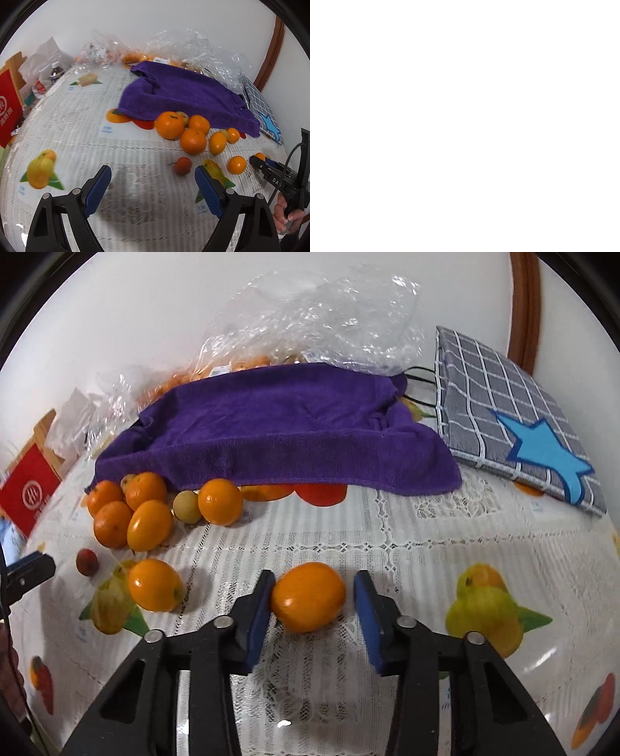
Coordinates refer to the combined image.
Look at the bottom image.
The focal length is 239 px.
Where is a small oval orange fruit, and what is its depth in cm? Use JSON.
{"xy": [308, 597], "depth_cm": 9.8}
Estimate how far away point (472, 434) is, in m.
0.175
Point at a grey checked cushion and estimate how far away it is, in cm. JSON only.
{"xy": [504, 407], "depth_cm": 21.1}
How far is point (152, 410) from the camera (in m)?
0.261
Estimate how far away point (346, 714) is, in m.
0.079
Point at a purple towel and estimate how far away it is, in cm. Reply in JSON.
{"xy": [271, 426], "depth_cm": 23.1}
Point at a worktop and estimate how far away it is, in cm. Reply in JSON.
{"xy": [407, 531], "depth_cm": 14.4}
